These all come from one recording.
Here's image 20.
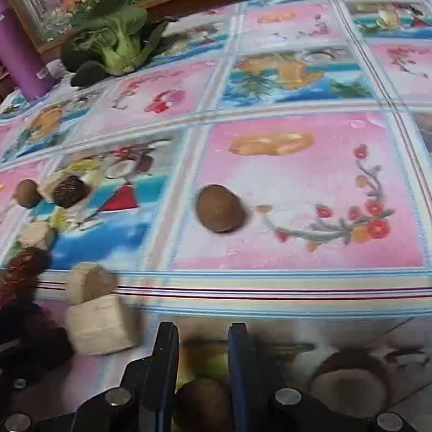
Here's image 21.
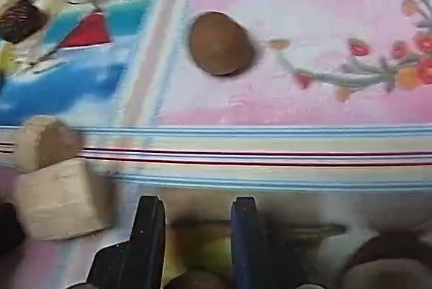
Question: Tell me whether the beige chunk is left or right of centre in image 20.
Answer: left

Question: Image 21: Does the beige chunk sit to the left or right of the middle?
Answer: left

